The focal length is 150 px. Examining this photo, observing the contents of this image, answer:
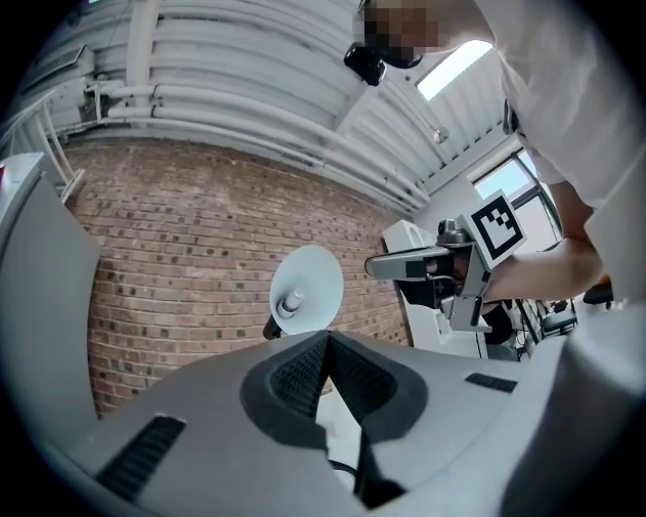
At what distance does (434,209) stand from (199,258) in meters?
3.047

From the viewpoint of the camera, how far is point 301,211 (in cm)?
117.2

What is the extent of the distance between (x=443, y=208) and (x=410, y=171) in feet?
2.682

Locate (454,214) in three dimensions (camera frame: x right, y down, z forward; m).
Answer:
(2.053, -0.684, 1.937)

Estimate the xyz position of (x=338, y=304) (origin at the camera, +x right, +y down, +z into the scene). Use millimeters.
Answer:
(29, 88, 287)

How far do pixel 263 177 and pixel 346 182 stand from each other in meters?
0.983

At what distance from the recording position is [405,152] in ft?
5.649

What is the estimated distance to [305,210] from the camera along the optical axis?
1204 millimetres

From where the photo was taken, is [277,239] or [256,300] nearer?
[256,300]

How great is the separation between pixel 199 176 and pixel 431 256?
4.225 ft

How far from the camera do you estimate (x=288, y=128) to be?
1093 mm

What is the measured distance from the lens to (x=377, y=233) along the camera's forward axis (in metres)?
1.644

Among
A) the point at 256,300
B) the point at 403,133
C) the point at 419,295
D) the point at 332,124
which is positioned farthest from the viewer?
the point at 403,133

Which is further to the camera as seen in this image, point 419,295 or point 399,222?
point 399,222

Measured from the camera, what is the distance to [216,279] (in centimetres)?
68.7

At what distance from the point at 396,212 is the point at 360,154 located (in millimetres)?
1290

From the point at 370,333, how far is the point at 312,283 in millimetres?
975

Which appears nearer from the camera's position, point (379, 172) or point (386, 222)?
point (379, 172)

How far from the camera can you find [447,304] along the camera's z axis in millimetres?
154

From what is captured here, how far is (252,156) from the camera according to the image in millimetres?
1135

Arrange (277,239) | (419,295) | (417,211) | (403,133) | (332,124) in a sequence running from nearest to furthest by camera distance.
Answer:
1. (419,295)
2. (277,239)
3. (332,124)
4. (403,133)
5. (417,211)

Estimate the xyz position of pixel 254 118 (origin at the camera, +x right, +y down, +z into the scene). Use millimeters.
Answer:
(-561, -1138, 930)

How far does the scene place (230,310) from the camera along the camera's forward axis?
0.671 meters
